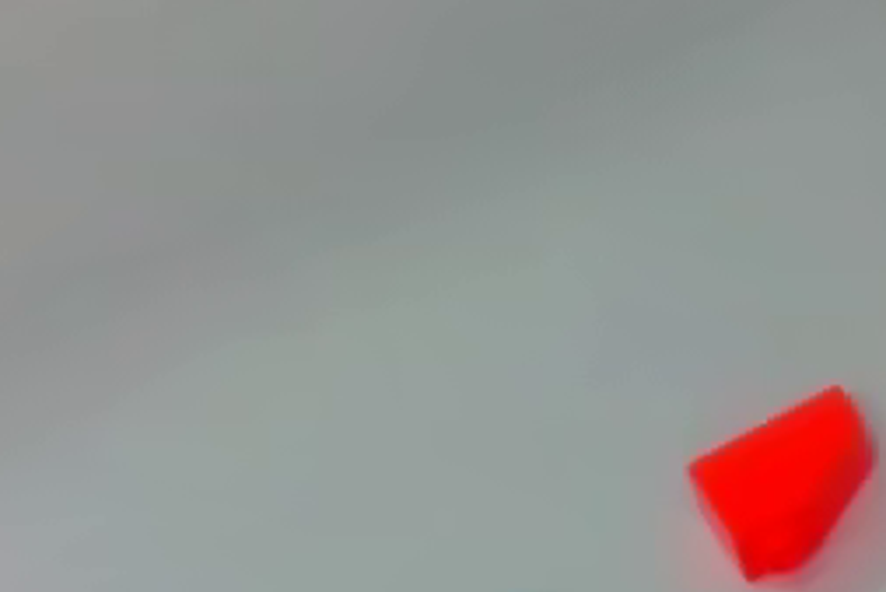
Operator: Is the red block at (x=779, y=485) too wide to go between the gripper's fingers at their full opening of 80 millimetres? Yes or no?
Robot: no
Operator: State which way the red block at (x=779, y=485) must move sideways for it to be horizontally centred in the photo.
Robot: left
